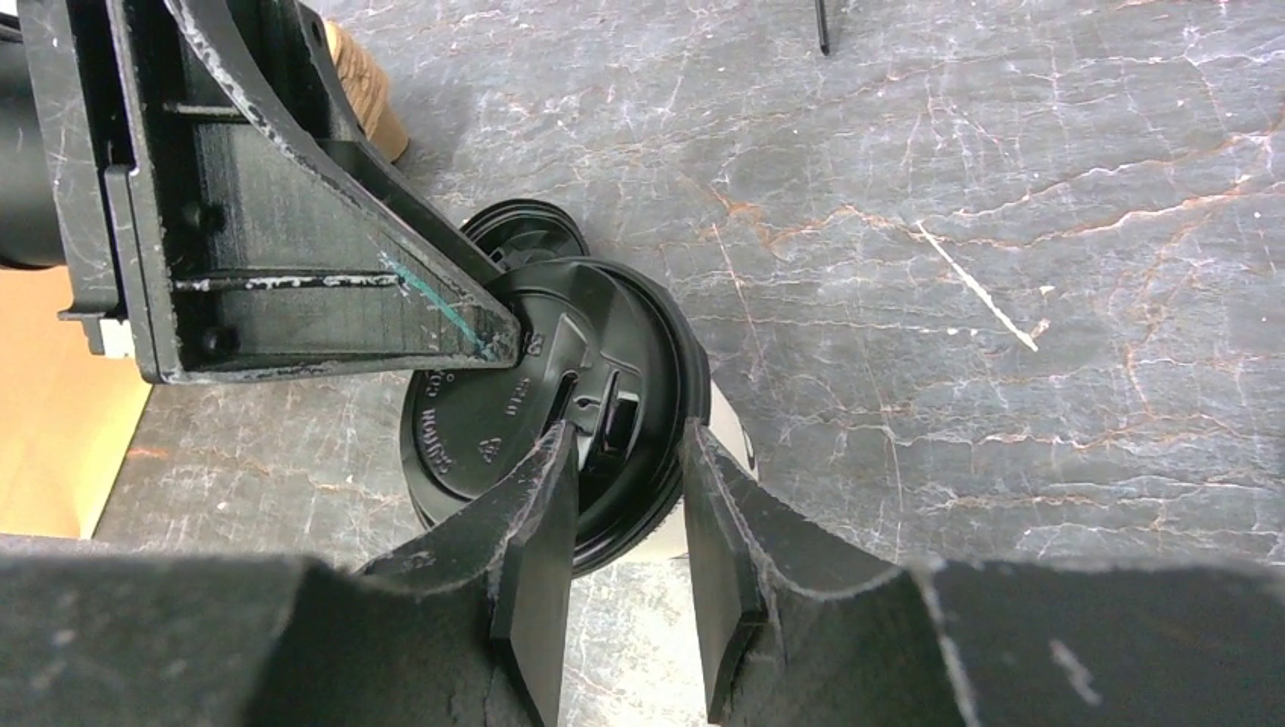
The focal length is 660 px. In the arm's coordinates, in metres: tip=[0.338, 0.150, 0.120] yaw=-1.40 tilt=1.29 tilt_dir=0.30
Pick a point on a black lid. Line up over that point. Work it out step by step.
Black lid: at (608, 374)
Spot straight below the gripper: (640, 444)
Gap right in the picture ≈ -0.008 m
Gap up in the picture ≈ 0.018 m
Picture right, in the arm's axes = (cos(yaw), sin(yaw)) = (cos(-1.40), sin(-1.40)) = (0.170, -0.985)
Picture up, in the arm's axes = (-sin(yaw), cos(yaw)) = (0.985, 0.170)
Move = gap right × picture right + gap up × picture up = -0.008 × (0.170, -0.985) + 0.018 × (0.985, 0.170) = (0.016, 0.011) m
Target = tip + move = (0.338, 0.150) + (0.016, 0.011) = (0.354, 0.161) m
Distance to move = √(0.016² + 0.011²) = 0.019 m
Lined up to begin with (within 0.02 m)? 0.019 < 0.02, so yes
